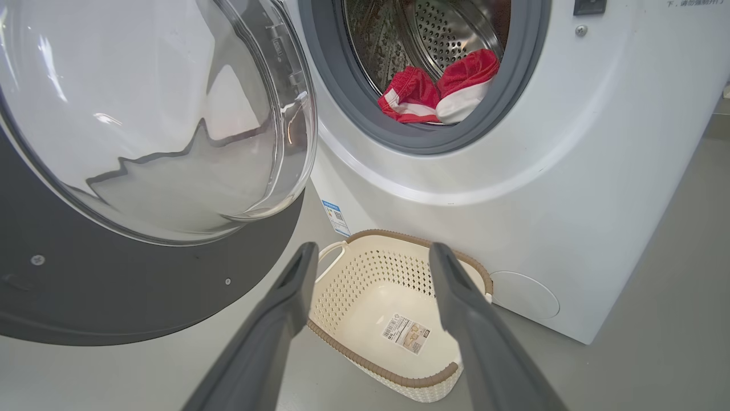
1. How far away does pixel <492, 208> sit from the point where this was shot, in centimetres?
35.9 centimetres from the camera.
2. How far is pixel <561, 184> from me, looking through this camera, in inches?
About 11.1 inches from the camera.
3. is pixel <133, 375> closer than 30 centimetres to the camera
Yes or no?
no
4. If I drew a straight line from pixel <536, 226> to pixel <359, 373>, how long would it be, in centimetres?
35.8 centimetres or so.
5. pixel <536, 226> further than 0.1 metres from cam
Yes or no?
yes
